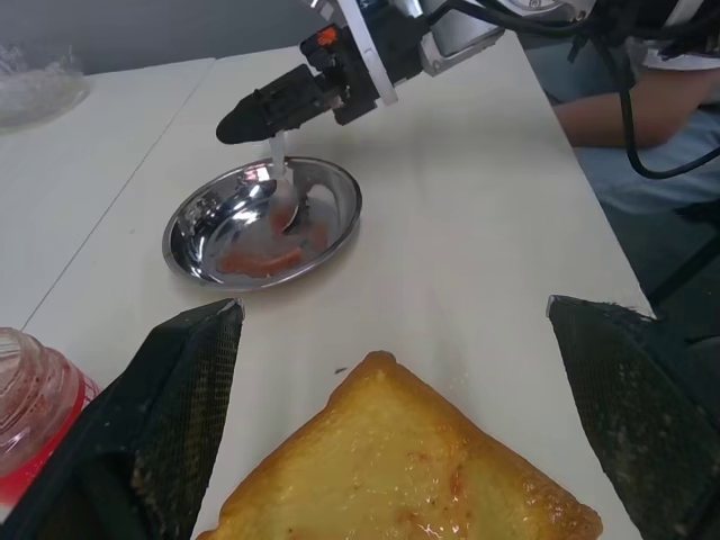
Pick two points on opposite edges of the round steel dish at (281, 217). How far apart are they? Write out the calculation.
Physical size ≈ 13.5 cm
Opposite edges: (165, 257), (359, 192)
Size in pixels = √((359 - 165)² + (257 - 192)²) = 205 px
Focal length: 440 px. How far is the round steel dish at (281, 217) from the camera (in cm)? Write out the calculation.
Depth = focal length × physical size / size in pixels = 440 × 13.5 / 205 = 29.0 cm
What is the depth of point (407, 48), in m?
0.266
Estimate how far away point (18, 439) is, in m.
0.163
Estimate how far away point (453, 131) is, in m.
0.382
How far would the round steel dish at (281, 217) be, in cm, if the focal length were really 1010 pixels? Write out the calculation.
Depth = focal length × physical size / size in pixels = 1010 × 13.5 / 205 = 66.5 cm
